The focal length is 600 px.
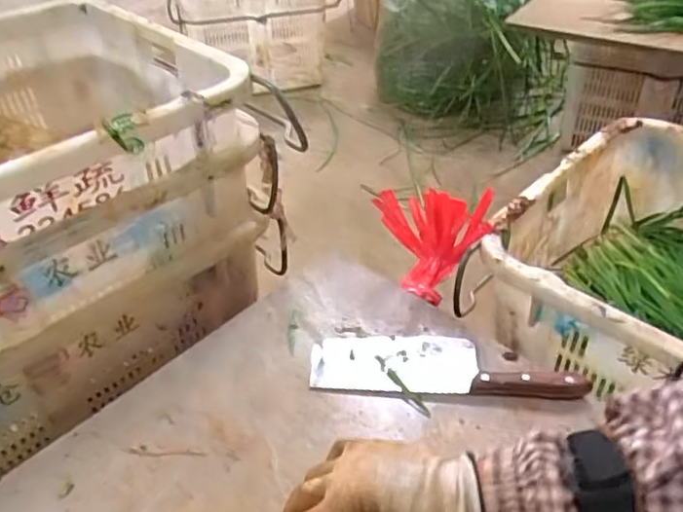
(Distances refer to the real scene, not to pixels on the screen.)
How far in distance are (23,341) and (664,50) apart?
1.230 metres

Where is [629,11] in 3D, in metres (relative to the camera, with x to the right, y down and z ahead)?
(0.627, -0.533, 1.307)

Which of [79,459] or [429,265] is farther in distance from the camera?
[429,265]

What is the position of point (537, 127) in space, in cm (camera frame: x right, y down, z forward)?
(55.5, -36.6, 170.1)

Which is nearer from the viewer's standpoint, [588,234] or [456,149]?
[588,234]

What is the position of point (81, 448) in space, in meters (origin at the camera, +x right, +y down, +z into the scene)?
(-0.253, 0.187, 0.584)

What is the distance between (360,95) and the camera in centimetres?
182.7

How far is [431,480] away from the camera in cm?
37.8

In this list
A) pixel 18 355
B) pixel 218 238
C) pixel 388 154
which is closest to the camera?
pixel 18 355

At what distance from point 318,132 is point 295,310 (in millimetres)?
1013

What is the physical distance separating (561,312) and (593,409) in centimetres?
11.9

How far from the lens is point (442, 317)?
0.711m

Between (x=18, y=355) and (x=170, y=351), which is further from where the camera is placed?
(x=170, y=351)

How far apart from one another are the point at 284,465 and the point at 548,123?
1433 millimetres

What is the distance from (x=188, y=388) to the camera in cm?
62.6

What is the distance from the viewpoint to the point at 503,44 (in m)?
1.544

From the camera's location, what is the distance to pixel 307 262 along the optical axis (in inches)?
51.46

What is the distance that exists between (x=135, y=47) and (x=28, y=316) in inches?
16.36

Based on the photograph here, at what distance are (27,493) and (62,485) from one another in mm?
31

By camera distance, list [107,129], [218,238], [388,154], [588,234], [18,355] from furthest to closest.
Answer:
[388,154]
[588,234]
[218,238]
[18,355]
[107,129]

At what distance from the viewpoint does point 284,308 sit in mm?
725

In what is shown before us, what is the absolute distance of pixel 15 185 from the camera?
53.8cm

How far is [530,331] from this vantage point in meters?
0.747
